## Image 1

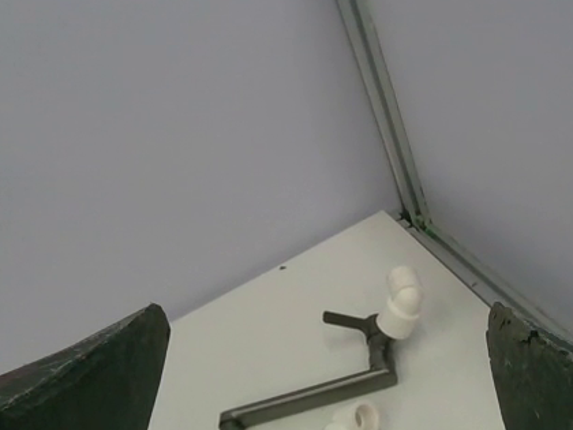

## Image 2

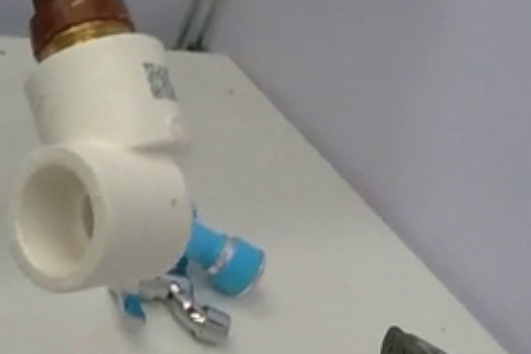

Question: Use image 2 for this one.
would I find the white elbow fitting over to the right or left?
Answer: left

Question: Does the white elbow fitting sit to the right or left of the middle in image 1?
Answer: right

